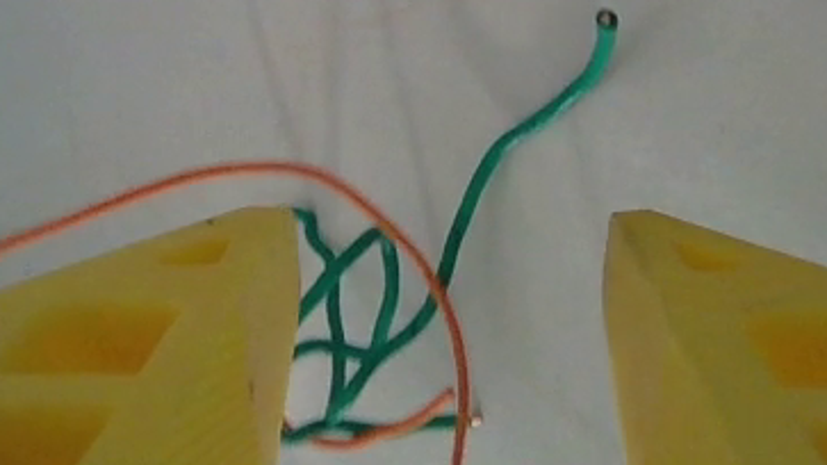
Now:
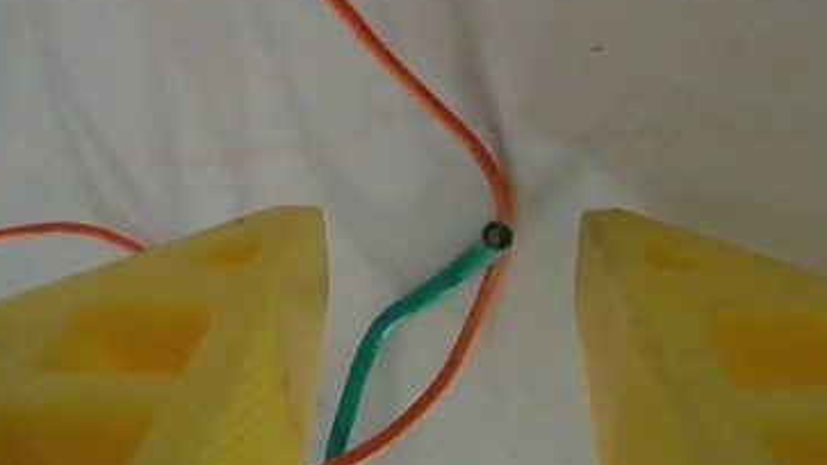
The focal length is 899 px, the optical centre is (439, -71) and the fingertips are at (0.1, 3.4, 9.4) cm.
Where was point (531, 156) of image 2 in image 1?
out of view
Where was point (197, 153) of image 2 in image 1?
[358, 14]
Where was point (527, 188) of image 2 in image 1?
[629, 23]
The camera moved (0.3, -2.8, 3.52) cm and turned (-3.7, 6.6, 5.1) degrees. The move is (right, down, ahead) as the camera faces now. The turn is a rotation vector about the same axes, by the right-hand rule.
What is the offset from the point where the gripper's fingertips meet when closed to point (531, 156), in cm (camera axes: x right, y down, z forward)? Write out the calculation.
Same point in image 1: out of view, so can't triangulate
Depth by eye ≈ 10.7 cm
Right of the camera = (x - centre x) · depth / focal length = (531 - 439) · 10.7 / 899 = 1.1 cm
Down from the camera = (y - centre y) · depth / focal length = (156 - (-71)) · 10.7 / 899 = 2.7 cm
From the fingertips = (right, down, depth) - fingertips = (1.1, 2.7, 10.7) - (0.1, 3.4, 9.4) = (1.0, -0.7, 1.3) cm
If I closed now, would that point be between the fingertips? maybe
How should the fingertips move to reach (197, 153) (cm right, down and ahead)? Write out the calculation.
Same point in image 1: (358, 14)
Lens distortion: small
Without the rotation = (358, 14) rotated by (3.7, -6.6, -5.1) degrees = (258, -32)
Parallax in y = -32 - 153 = -185 px
Pixels from centre = -32 - (-71) = 39 px
Depth = (focal length · move down - pixels from centre · move ahead) / parallax = (899 · (-2.8) - 39 · 3.52) / (-185) = (-2517.2 - 137.28) / (-185) = -2654.48 / (-185) = 14.3 cm
Right of the camera = (x - centre x) · depth / focal length = (197 - 439) · 14.3 / 899 = -3.8 cm
Down from the camera = (y - centre y) · depth / focal length = (153 - (-71)) · 14.3 / 899 = 3.6 cm
From the fingertips = (right, down, depth) - fingertips = (-3.8, 3.6, 14.3) - (0.1, 3.4, 9.4) = (-3.9, 0.2, 4.9) cm
If I closed now, would that point be between the fingertips? no
